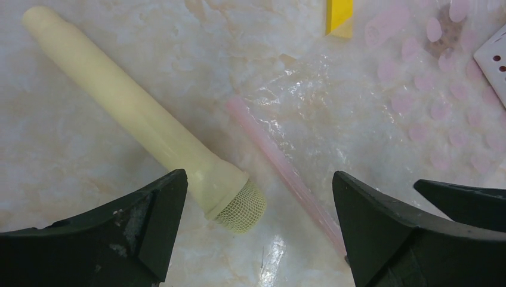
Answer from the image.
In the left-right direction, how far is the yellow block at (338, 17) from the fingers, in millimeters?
Right by 84 millimeters.
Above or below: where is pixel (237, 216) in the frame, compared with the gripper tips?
Below.
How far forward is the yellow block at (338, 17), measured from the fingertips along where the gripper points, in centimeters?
19.0 centimeters.
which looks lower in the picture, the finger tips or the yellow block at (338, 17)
The finger tips.
